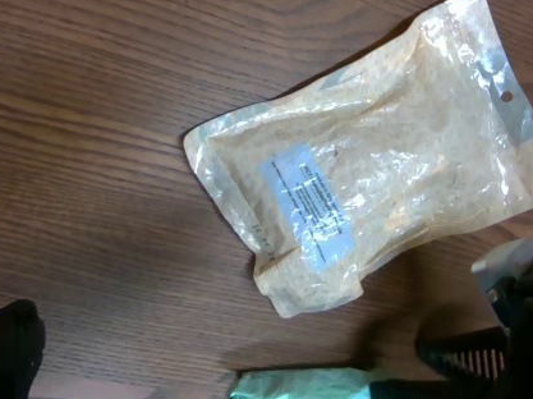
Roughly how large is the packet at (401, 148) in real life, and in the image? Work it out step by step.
Actual size ≈ 22.1 cm
Edge pixels: (236, 231), (520, 89)
Apparent size = √((520 - 236)² + (231 - 89)²) = 318 px
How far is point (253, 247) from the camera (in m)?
0.271
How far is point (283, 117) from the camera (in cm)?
27.0
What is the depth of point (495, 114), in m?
0.285
